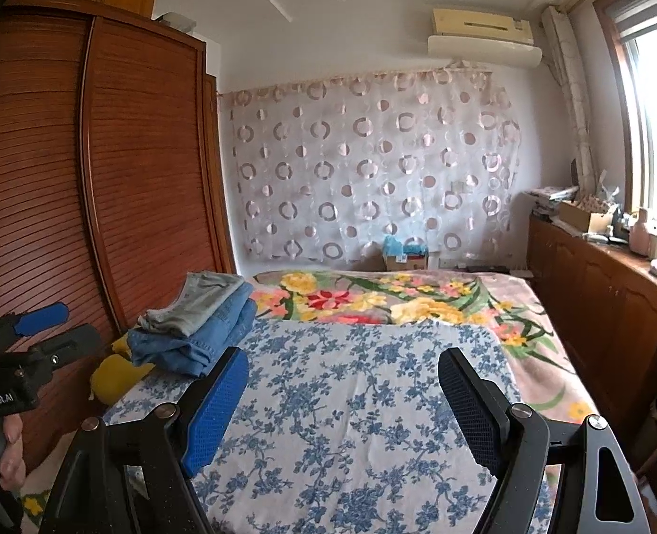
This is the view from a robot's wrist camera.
Camera-wise, the spot at pixel column 248, row 104 or the spot at pixel column 549, row 169, which is closer?
1) the spot at pixel column 248, row 104 2) the spot at pixel column 549, row 169
-> 2) the spot at pixel column 549, row 169
Camera distance of the spot at pixel column 237, row 111?
1) 3.93 meters 2) 2.14 meters 3) 7.24 meters
-> 2) 2.14 meters
In this picture, how far from the camera is the spot at pixel column 360, row 71?
1) 0.59 meters 2) 1.87 meters 3) 1.05 meters 4) 3.32 meters
-> 2) 1.87 meters
Tell me the distance between the spot at pixel column 367, row 118 and the spot at pixel column 360, row 71.
1) 0.21 meters 2) 0.39 meters
-> 2) 0.39 meters
please estimate depth for the spot at pixel column 333, row 100
1) 5.74 meters 2) 3.36 meters 3) 1.97 meters 4) 1.16 meters
-> 3) 1.97 meters
i need the depth for the spot at pixel column 367, row 118
1) 0.93 meters 2) 1.96 meters
-> 2) 1.96 meters
